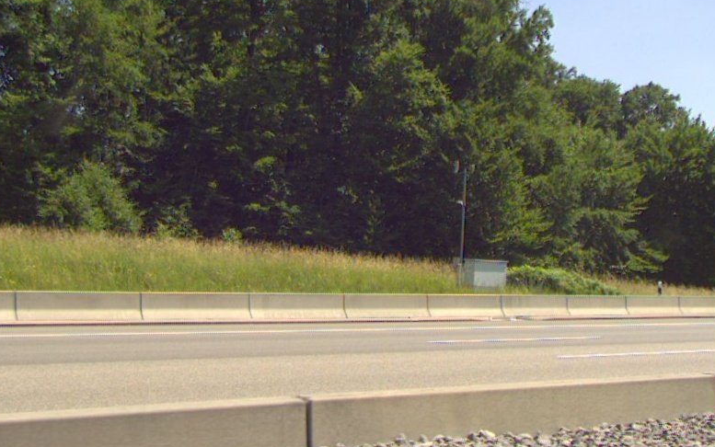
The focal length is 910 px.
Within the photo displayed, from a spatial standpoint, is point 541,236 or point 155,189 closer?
point 155,189

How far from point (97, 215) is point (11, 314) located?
25479mm

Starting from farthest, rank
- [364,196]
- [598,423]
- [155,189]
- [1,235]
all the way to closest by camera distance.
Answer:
[155,189] → [364,196] → [1,235] → [598,423]

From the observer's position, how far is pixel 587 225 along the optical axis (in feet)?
210

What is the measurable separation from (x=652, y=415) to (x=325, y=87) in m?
58.1

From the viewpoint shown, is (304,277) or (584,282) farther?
(584,282)

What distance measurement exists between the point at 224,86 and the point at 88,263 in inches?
1024

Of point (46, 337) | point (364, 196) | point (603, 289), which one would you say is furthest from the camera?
point (364, 196)

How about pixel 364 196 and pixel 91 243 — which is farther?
pixel 364 196

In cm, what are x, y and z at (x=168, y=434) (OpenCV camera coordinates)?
(-89, 95, 414)

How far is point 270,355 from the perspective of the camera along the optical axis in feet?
48.3

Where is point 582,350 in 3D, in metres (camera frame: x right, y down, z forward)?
(4.10, 2.29, 17.31)

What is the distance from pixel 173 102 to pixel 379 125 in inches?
503

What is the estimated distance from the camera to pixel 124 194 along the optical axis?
54104 mm

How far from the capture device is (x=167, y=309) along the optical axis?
81.9ft

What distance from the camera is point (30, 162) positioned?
5030cm

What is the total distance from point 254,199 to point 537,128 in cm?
1789

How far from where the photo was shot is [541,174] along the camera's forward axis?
5498 centimetres

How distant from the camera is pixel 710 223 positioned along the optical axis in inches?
2717

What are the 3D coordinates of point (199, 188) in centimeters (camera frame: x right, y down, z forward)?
(-949, -202, 5360)

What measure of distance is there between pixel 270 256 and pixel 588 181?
36.1 m

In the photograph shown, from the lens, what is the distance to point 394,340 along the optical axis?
1829 cm

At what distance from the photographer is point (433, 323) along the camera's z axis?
80.2ft
